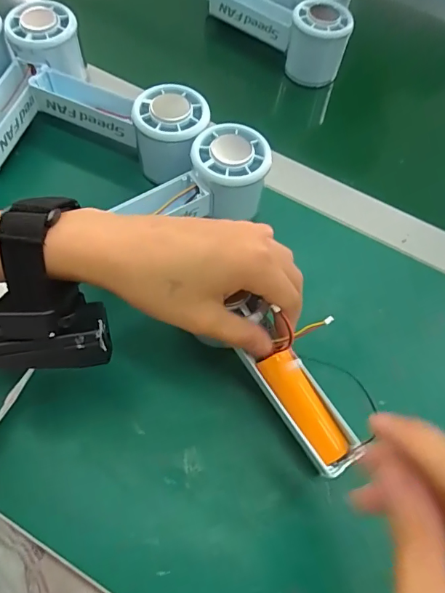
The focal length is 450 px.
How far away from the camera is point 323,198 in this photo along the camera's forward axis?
14.86 inches

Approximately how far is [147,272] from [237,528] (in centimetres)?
16.1

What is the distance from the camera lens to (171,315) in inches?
9.00

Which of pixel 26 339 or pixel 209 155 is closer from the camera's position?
pixel 26 339

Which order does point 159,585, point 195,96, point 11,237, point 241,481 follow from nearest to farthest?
1. point 11,237
2. point 159,585
3. point 241,481
4. point 195,96

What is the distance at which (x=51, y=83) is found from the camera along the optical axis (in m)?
0.378

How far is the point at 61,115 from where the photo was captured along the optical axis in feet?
1.238

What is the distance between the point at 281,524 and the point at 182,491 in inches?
2.40

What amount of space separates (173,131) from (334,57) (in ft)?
0.681

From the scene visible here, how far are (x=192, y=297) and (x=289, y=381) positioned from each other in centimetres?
8.6

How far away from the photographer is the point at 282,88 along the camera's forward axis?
0.476m

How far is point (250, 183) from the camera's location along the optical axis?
312mm

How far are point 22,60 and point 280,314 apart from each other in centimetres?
31.4

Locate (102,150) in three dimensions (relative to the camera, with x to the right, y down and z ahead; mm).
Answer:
(-104, -127, 391)

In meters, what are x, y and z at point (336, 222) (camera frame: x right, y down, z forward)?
(0.094, -0.061, 0.368)

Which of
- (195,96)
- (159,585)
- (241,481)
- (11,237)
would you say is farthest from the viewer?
(195,96)

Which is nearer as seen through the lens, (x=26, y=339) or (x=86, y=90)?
(x=26, y=339)

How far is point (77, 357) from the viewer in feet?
0.770

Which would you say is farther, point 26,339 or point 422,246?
point 422,246

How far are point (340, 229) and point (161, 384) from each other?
18.9 centimetres

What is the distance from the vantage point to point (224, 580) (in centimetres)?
25.3

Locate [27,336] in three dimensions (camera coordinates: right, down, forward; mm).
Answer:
(-97, 19, 226)

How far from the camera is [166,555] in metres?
0.256
